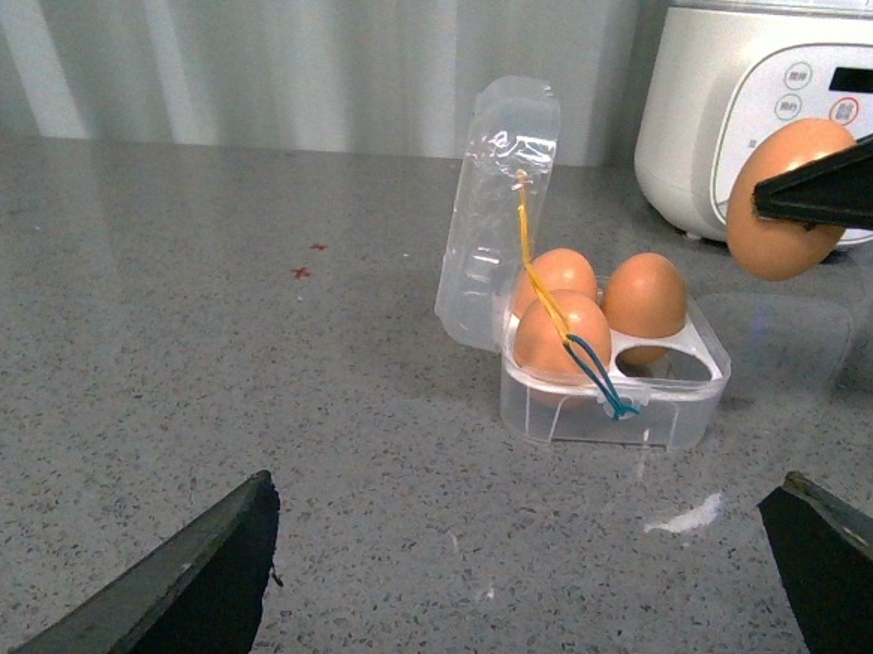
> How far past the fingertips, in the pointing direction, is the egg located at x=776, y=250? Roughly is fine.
Approximately 13 cm.
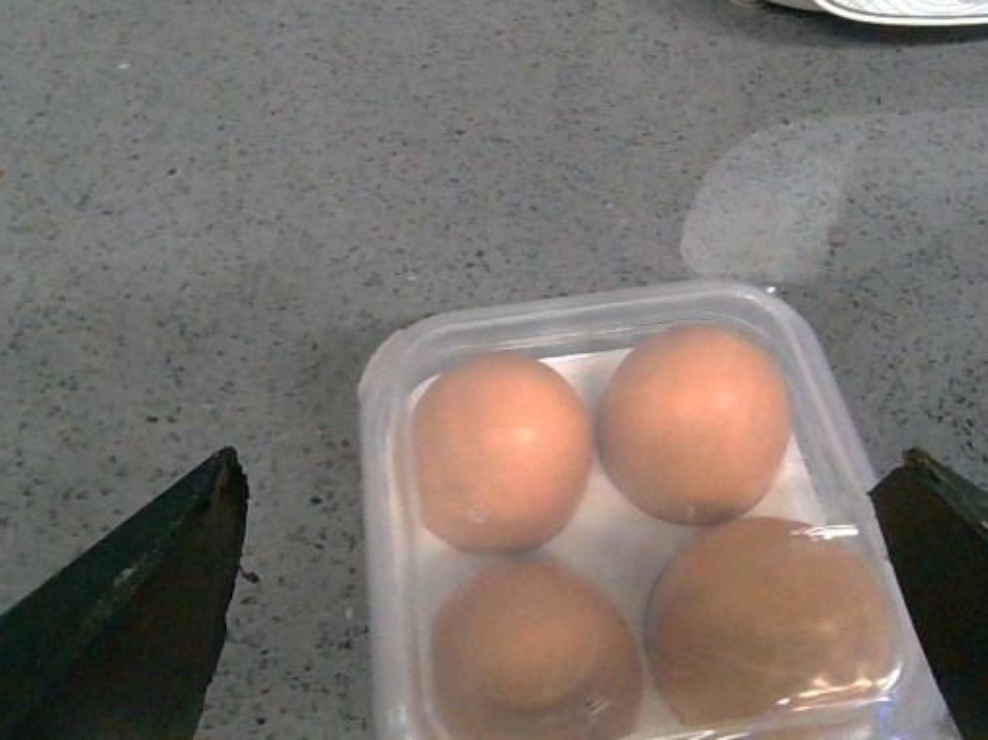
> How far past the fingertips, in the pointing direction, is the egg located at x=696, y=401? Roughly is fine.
Approximately 5 cm.
